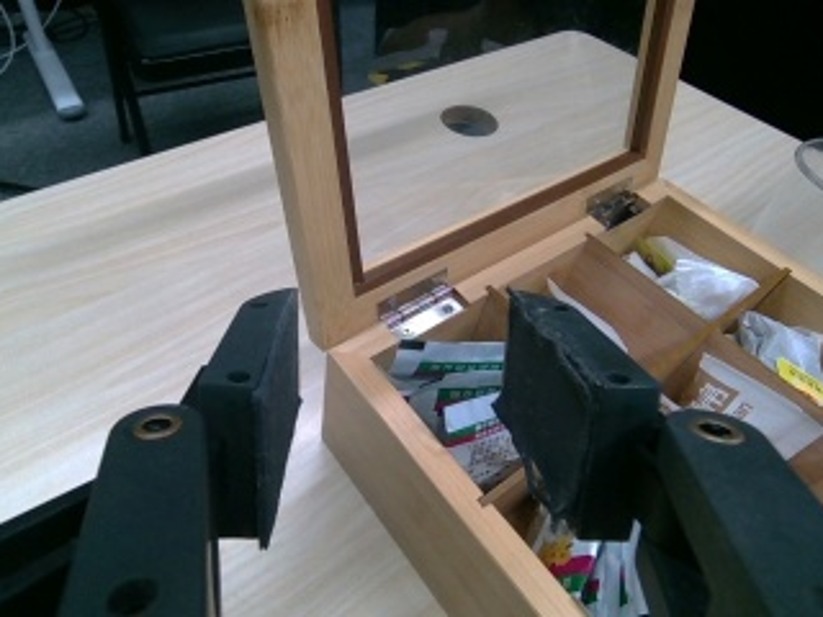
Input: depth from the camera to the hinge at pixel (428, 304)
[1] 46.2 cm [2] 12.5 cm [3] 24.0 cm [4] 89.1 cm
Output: [3]
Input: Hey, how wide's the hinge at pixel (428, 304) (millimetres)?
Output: 19 mm
